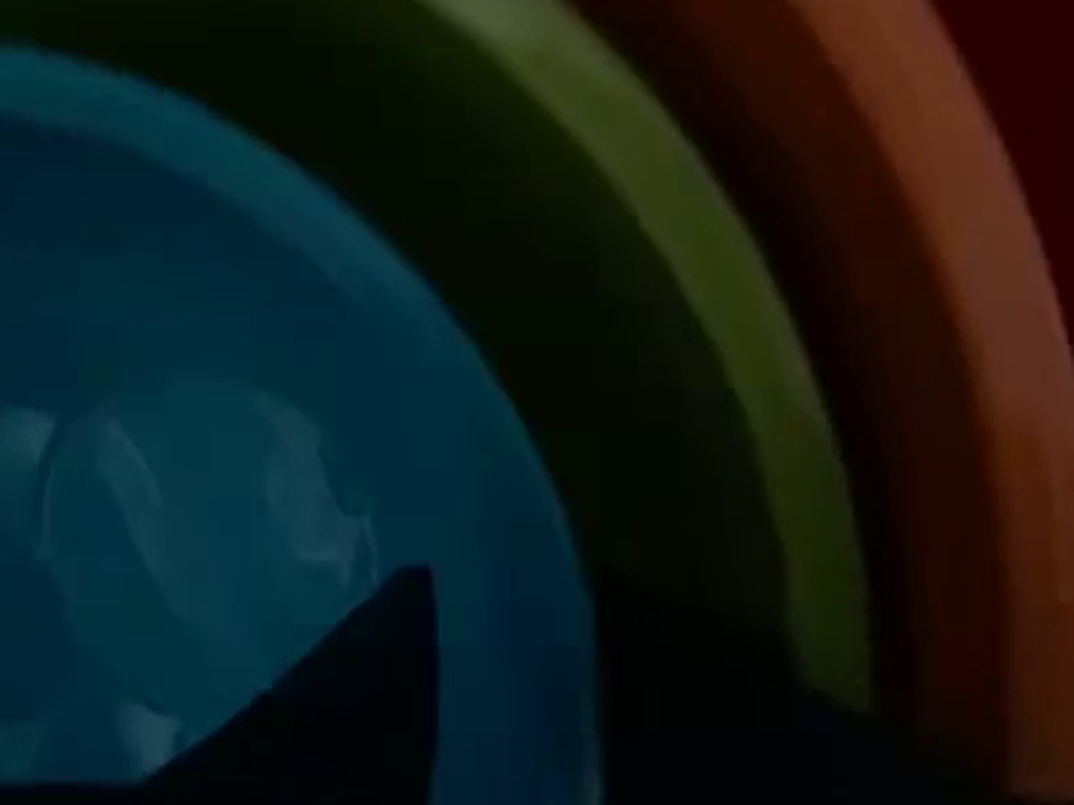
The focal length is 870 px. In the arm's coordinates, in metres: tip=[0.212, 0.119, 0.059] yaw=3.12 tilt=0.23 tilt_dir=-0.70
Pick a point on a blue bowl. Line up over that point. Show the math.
Blue bowl: at (36, 410)
Going straight down, the gripper lands at: (510, 593)
Offset right in the image ≈ -0.073 m
Offset up in the image ≈ 0.017 m
Image right, in the arm's axes = (cos(yaw), sin(yaw)) = (cos(3.12), sin(3.12)) = (-1.000, 0.022)
Image up, in the arm's axes = (-sin(yaw), cos(yaw)) = (-0.022, -1.000)
Move = offset right * image right + offset up * image up = -0.073 * (-1.000, 0.022) + 0.017 * (-0.022, -1.000) = (0.073, -0.019) m
New position = tip + move = (0.212, 0.119) + (0.073, -0.019) = (0.285, 0.100) m
Length of the move = sqrt(0.073^2 + (-0.019)^2) = 0.075 m
Lined up to begin with (within 0.02 m)? 0.075 >= 0.02, so no
